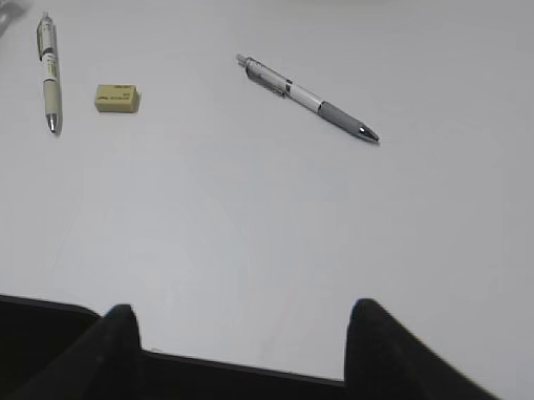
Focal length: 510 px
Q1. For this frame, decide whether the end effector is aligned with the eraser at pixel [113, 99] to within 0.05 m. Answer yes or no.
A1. No.

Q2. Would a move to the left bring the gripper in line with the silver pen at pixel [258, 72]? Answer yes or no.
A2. No.

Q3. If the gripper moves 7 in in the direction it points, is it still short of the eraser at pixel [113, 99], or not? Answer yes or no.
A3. Yes.

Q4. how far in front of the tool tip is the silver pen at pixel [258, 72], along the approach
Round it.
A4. About 0.35 m.

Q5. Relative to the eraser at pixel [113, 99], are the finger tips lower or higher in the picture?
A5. Lower.

